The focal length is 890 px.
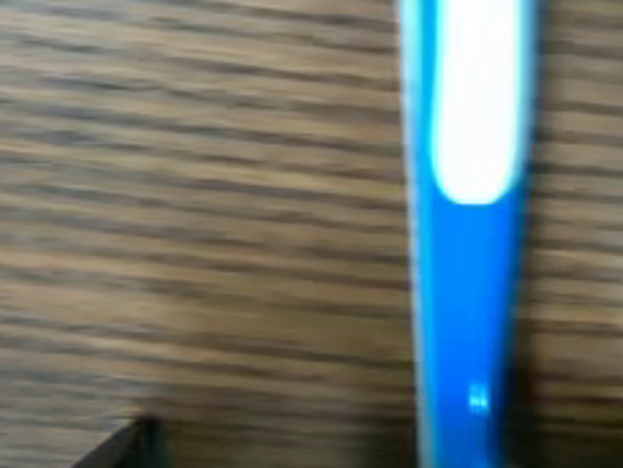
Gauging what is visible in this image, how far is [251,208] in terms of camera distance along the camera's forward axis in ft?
0.289

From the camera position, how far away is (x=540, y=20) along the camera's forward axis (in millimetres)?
77

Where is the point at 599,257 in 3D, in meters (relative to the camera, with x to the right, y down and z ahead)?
(0.029, 0.002, 0.088)

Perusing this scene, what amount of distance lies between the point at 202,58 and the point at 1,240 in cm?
2.9

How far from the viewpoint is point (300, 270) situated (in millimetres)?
91

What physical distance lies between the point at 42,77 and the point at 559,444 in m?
0.066

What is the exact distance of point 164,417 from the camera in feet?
0.330

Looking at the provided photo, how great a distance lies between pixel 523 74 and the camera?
7.5 centimetres

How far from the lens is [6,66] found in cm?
8.4

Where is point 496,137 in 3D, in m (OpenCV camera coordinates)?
(0.016, -0.008, 0.075)

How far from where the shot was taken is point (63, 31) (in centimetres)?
8.2

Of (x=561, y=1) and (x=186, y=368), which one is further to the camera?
(x=186, y=368)

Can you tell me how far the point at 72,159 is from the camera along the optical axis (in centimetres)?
8.8

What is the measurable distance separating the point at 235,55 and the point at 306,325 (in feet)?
0.096

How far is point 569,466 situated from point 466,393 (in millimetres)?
22

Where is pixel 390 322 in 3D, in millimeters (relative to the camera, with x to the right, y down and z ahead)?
(8, 9, 93)

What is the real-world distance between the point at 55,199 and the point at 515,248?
4.5 cm

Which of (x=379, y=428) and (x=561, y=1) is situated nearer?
(x=561, y=1)

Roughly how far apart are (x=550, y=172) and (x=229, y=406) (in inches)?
1.69

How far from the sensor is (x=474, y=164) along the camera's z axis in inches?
3.00
